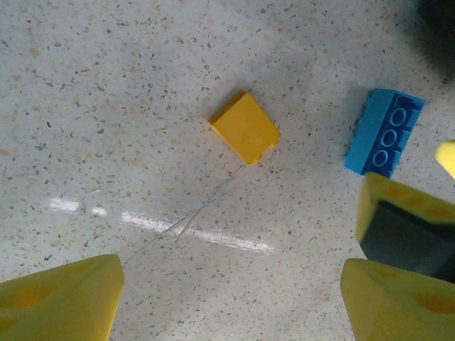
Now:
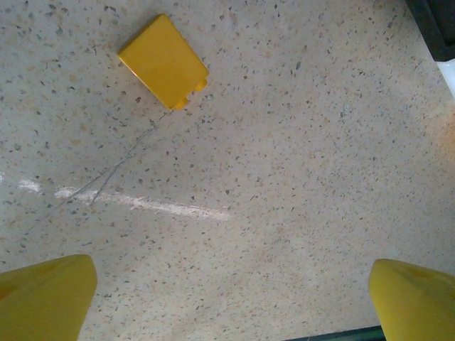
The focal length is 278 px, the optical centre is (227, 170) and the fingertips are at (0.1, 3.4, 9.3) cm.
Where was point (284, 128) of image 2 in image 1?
[343, 176]
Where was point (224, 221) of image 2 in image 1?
[285, 259]
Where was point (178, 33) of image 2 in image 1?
[256, 104]
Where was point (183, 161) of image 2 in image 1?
[253, 205]
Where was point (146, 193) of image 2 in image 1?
[220, 232]
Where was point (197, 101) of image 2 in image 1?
[267, 155]
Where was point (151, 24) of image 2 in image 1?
[238, 100]
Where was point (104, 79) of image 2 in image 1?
[196, 141]
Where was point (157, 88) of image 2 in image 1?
[239, 148]
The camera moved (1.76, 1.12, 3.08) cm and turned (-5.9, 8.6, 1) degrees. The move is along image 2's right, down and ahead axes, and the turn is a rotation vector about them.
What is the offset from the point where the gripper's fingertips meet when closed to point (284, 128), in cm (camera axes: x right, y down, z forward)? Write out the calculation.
Same point in image 1: (343, 176)
Lens distortion: small
Without the rotation = (343, 176) rotated by (5.9, -8.6, -1) degrees = (297, 146)
Shift in y = 146 − 128 = 18 px
Pixels from centre = 146 − 170 = -24 px
Depth = (focal length × move down − pixels from centre × move ahead) / shift = (278 × 1.12 − (-24) × 3.08) / 18 = (311.36 − (-73.92)) / 18 = 385.28 / 18 = 21.4 cm
Right of the camera = (x − centre x) × depth / focal length = (284 − 227) × 21.4 / 278 = 4.4 cm
Down from the camera = (y − centre y) × depth / focal length = (128 − 170) × 21.4 / 278 = -3.2 cm
From the fingertips = (right, down, depth) − fingertips = (4.4, -3.2, 21.4) − (0.1, 3.4, 9.3) = (4.3, -6.6, 12.1) cm
Is that point where the fingertips would close? no
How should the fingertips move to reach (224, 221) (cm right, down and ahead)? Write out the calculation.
Same point in image 1: (285, 259)
Lens distortion: small
Without the rotation = (285, 259) rotated by (5.9, -8.6, -1) degrees = (243, 226)
Shift in x = 243 − 224 = 19 px
Pixels from centre = 243 − 227 = 16 px
Depth = (focal length × move right − pixels from centre × move ahead) / shift = (278 × 1.76 − 16 × 3.08) / 19 = (489.28 − 49.28) / 19 = 440 / 19 = 23.2 cm
Right of the camera = (x − centre x) × depth / focal length = (224 − 227) × 23.2 / 278 = -0.3 cm
Down from the camera = (y − centre y) × depth / focal length = (221 − 170) × 23.2 / 278 = 4.3 cm
From the fingertips = (right, down, depth) − fingertips = (-0.3, 4.3, 23.2) − (0.1, 3.4, 9.3) = (-0.4, 0.9, 13.9) cm
Is that point where the fingertips would close? no
